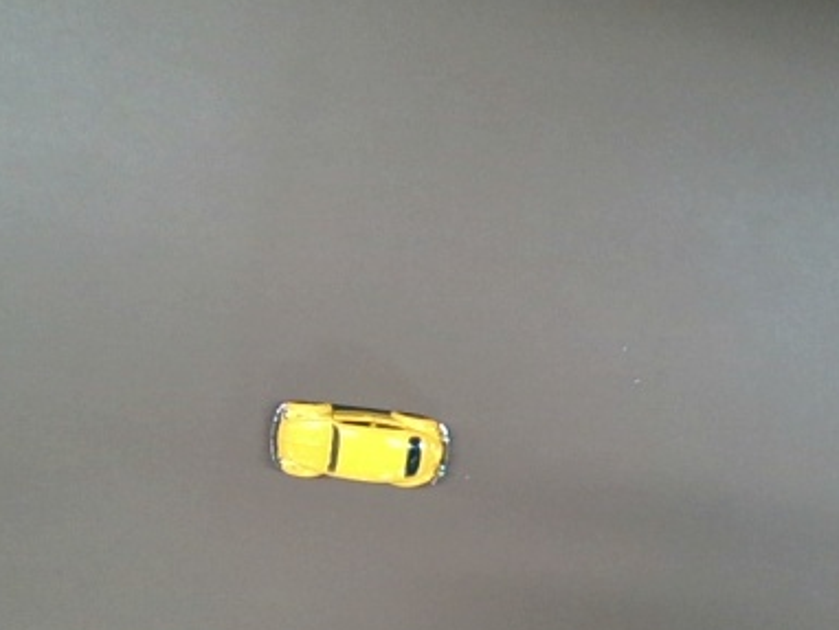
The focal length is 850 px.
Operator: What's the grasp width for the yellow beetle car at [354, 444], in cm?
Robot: Approx. 4 cm
